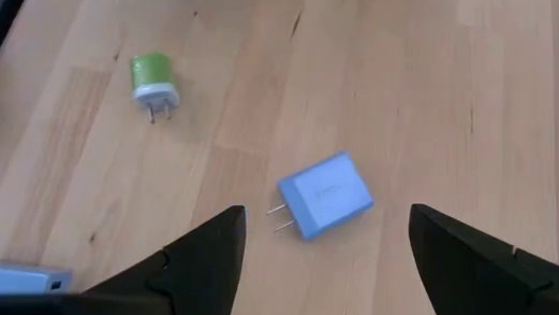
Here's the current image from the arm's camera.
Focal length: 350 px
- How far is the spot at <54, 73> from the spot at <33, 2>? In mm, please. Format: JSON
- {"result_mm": 72}
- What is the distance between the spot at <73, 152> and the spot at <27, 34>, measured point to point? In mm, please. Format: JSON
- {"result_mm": 113}
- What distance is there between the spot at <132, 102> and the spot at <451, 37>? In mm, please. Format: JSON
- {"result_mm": 281}
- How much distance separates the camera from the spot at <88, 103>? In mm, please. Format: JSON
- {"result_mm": 280}
